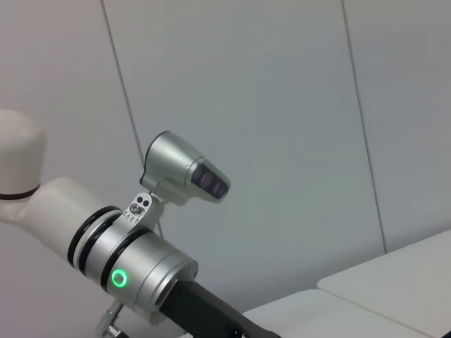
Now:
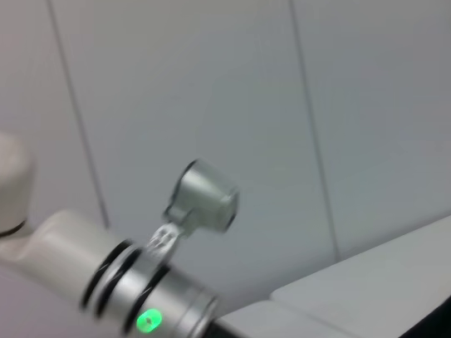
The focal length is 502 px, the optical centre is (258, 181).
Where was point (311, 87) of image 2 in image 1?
[364, 72]
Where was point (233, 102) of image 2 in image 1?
[284, 86]
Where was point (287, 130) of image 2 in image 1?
[338, 117]
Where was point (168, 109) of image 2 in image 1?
[218, 92]
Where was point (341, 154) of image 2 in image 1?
[393, 142]
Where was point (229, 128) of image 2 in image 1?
[279, 113]
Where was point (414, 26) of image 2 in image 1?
out of view
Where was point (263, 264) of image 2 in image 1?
[309, 253]
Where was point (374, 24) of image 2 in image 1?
[431, 8]
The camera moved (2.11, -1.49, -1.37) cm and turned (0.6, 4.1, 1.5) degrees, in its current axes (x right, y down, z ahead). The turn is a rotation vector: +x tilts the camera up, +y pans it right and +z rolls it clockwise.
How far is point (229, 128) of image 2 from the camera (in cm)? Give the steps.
Match in image 1: (279, 113)
Lens distortion: small
Corrected for the turn = (279, 113) rotated by (-0.6, -4.1, -1.5) degrees = (241, 118)
Disparity in x = 241 - 229 = 12 px
Pixels from centre = 241 - 258 = -17 px
Depth = (focal length × move right - pixels from centre × move ahead) / disparity = (502 × 2.11 - (-17) × (-1.37)) / 12 = (1059.22 - 23.29) / 12 = 1035.93 / 12 = 86.3 cm
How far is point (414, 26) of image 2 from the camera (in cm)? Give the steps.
Match in image 1: out of view, so can't triangulate
Estimated depth ≈ 99.3 cm
